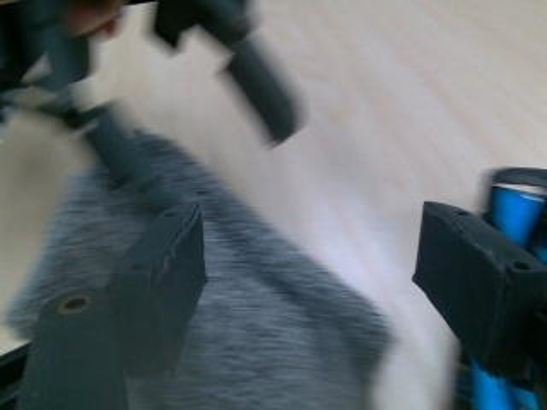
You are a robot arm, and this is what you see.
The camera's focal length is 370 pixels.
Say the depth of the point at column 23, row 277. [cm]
20.2 cm
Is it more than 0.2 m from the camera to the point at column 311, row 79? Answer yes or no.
Yes
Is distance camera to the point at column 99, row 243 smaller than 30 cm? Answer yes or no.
Yes
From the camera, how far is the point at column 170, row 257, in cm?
7.7 cm
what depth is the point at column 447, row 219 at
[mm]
89 mm
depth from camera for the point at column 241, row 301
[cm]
17.3 cm
